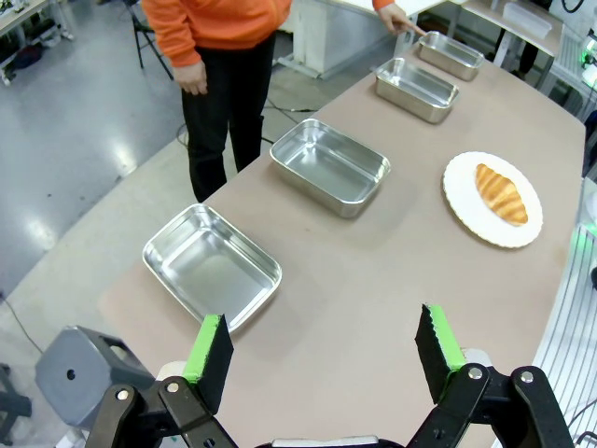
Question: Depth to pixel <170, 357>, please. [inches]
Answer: 16.7 in from the camera.

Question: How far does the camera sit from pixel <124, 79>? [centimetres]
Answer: The depth is 229.8 cm.

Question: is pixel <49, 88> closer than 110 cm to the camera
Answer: No.

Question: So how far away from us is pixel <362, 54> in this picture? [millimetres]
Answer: I'd estimate 2396 mm.

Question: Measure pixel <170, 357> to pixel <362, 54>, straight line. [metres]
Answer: Estimated: 2.601 m.

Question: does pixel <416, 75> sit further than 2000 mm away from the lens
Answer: No.

